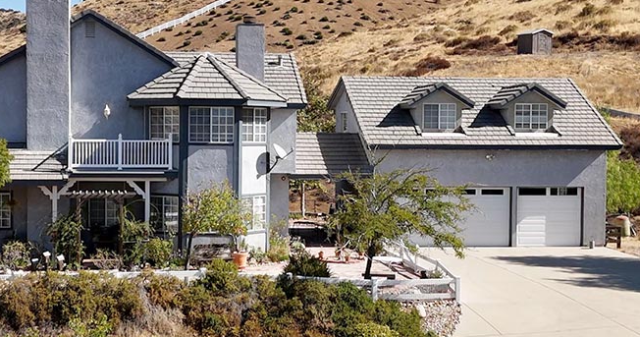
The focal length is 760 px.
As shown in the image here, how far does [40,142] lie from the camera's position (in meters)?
23.7

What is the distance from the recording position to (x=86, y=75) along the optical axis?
24.3m

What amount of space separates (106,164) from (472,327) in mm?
11857

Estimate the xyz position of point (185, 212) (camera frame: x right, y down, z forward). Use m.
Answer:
(-4.03, 1.32, 22.66)

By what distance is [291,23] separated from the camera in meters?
77.6

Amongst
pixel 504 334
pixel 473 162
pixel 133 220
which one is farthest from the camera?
pixel 473 162

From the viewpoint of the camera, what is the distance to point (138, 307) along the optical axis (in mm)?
18855

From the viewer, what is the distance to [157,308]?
19.0 meters

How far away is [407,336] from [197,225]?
7408mm

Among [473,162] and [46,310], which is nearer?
[46,310]

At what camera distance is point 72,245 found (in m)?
22.3

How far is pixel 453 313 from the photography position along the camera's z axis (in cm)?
1945

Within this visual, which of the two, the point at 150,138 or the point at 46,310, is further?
the point at 150,138

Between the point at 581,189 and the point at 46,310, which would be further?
the point at 581,189

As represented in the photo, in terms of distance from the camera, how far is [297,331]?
18.6 meters

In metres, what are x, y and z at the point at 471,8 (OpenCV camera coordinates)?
(15.21, -16.14, 78.06)

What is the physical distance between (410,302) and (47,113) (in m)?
12.7

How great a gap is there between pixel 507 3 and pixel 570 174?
5221 cm

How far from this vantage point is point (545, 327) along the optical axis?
727 inches

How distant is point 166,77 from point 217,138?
277 cm

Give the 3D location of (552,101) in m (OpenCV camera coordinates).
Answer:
(8.66, -2.51, 29.36)

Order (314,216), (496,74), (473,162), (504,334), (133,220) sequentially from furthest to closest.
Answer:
1. (496,74)
2. (314,216)
3. (473,162)
4. (133,220)
5. (504,334)

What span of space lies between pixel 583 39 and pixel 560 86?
1158 inches
